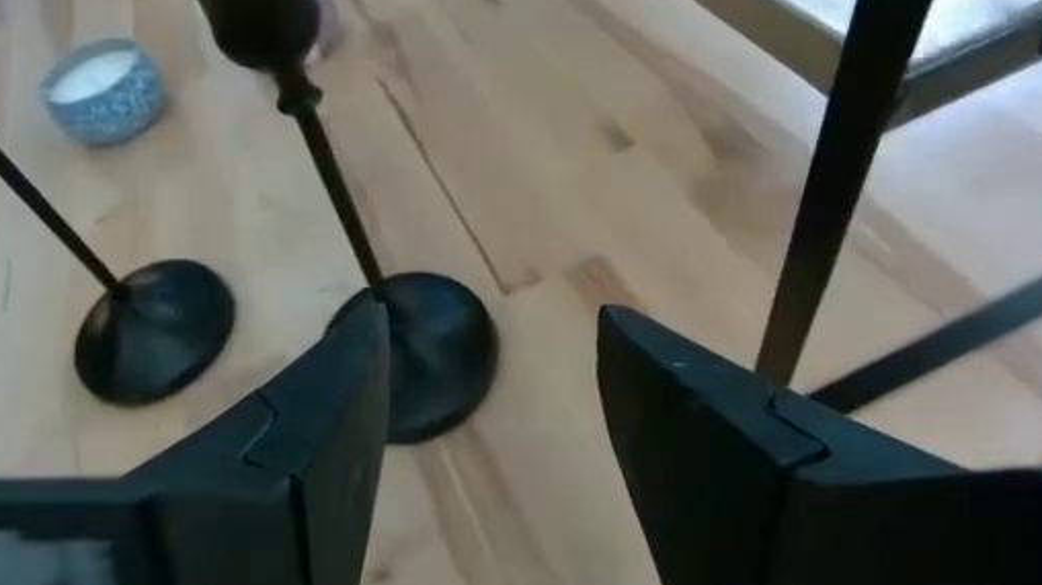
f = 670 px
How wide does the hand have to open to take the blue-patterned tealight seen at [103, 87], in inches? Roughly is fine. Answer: about 2 in
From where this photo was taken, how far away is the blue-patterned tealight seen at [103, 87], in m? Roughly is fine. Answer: about 0.36 m
